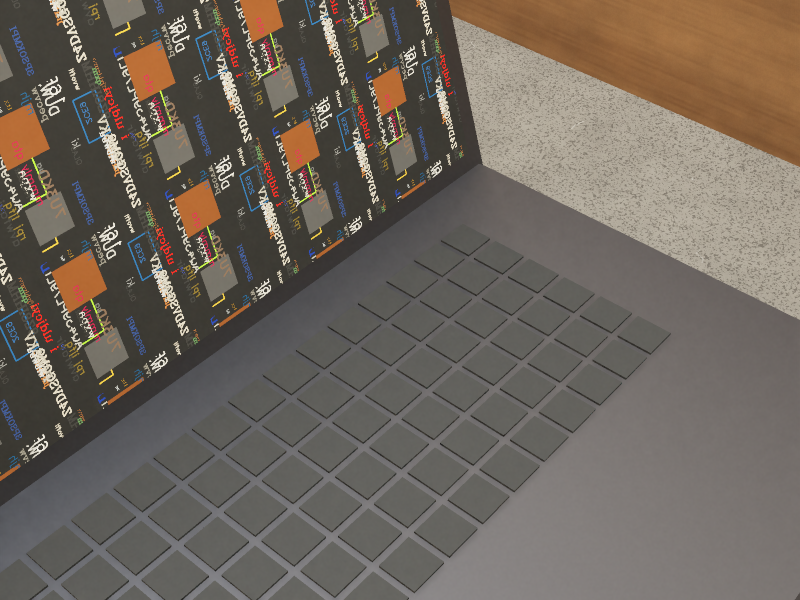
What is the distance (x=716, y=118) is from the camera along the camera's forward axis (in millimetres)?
774

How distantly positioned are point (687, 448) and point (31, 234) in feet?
0.831

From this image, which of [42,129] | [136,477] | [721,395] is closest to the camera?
[42,129]

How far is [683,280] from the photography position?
0.515 meters

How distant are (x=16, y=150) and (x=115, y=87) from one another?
0.045m

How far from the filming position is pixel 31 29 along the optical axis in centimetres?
39.0

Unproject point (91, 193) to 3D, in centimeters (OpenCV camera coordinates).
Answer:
(-11.1, -3.8, 41.9)

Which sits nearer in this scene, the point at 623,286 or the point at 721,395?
the point at 721,395

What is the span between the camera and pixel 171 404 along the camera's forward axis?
45.5 centimetres

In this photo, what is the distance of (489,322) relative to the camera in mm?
491

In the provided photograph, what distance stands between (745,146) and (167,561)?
1.246 ft

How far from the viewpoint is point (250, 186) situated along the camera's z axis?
473mm

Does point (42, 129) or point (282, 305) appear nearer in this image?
point (42, 129)

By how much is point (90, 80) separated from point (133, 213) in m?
0.052

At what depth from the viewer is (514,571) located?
1.313ft

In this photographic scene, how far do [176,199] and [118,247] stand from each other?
0.031 meters

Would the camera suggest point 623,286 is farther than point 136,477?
Yes

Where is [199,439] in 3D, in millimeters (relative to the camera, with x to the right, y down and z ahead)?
(-76, 53, 442)

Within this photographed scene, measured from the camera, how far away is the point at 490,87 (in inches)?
25.72

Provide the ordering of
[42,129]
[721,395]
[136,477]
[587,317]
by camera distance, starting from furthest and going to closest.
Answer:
[587,317] → [721,395] → [136,477] → [42,129]

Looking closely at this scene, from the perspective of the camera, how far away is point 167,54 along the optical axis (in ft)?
1.416

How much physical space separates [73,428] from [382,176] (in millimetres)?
181

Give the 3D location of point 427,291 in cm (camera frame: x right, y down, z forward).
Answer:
(1.2, -0.4, 50.7)
